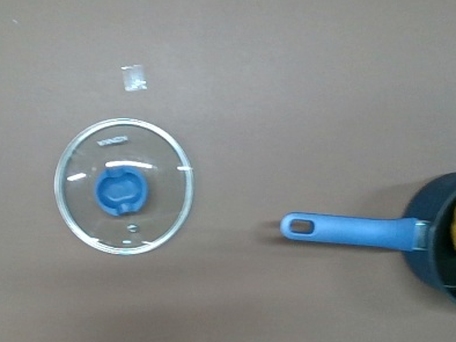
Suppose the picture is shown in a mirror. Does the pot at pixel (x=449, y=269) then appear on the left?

yes

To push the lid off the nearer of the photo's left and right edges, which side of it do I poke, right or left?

right

